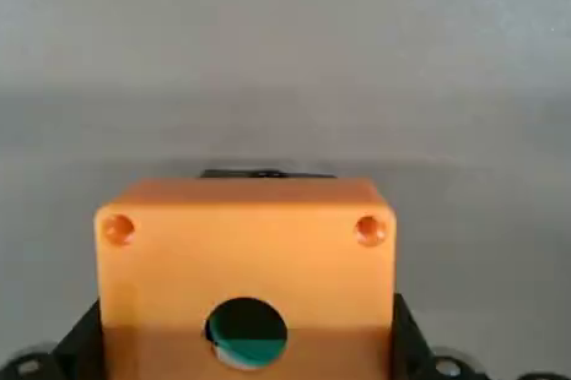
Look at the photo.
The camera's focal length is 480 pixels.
With the gripper as reference, the orange button box located at column 179, row 272 sits to the left.
In the gripper's frame, the orange button box located at column 179, row 272's up/down displacement from the approach line is 2.4 cm up.
